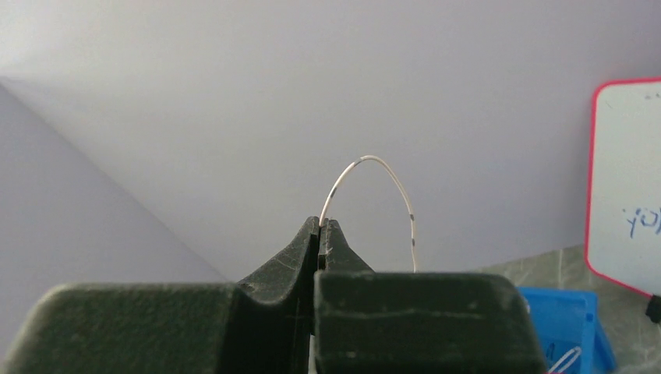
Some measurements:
Prompt: Guess how far pixel <211, 187> is from the lens.
[a] 153.4 cm [b] 75.4 cm [c] 311.8 cm
Response: b

Prompt: Depth of pixel <465, 220> from the viewer?
[a] 40.0 cm [b] 106.0 cm [c] 24.6 cm [d] 65.1 cm
Response: d

Prompt: Seen from the camera, which is farther off, pixel <351, 199> or pixel <331, 72>?
[a] pixel <351, 199> [b] pixel <331, 72>
Response: a

Prompt: Looking at this photo, what's the depth of pixel <501, 236>?
[a] 38.1 cm [b] 65.0 cm
Response: b

Prompt: Depth estimate for pixel <194, 142>, please.
[a] 100.1 cm [b] 68.8 cm [c] 47.2 cm
Response: b

Prompt: depth from camera for pixel <358, 187>
[a] 14.4 cm [b] 66.7 cm [c] 31.0 cm
Response: b

